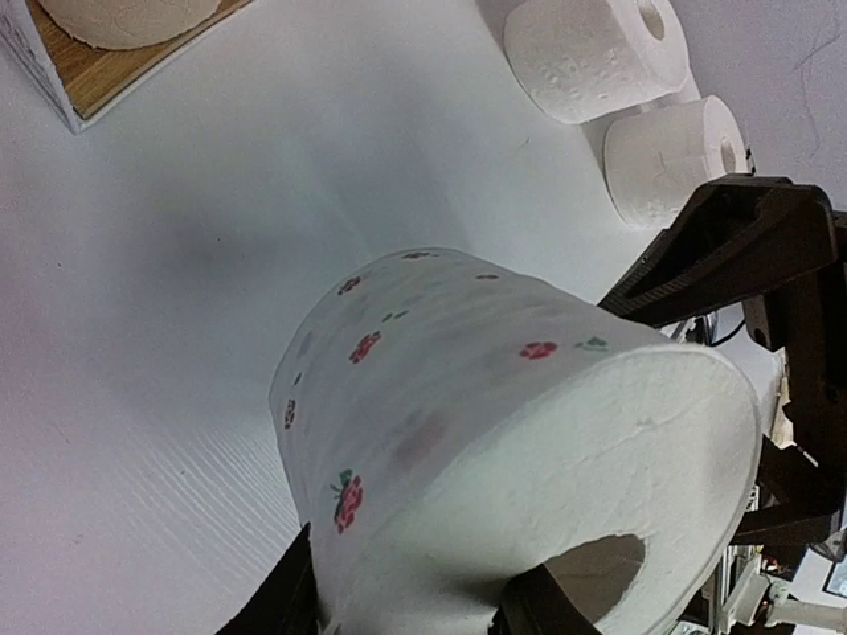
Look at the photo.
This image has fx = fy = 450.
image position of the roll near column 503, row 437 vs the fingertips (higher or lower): higher
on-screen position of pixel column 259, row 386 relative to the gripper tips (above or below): above
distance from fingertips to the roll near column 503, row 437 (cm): 5
